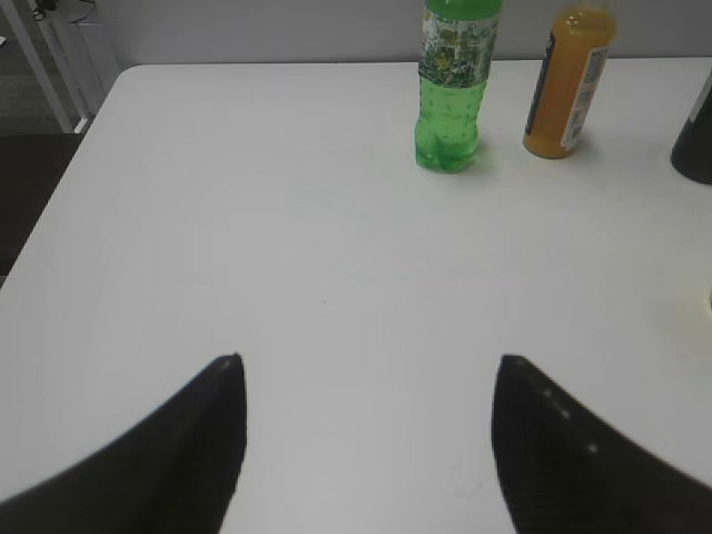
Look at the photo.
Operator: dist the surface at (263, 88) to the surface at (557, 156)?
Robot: 34.4cm
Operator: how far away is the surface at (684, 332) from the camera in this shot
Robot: 41.2cm
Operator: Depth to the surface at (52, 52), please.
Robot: 154.3cm
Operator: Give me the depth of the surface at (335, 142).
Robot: 57.8cm
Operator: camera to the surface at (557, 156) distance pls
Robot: 55.0cm
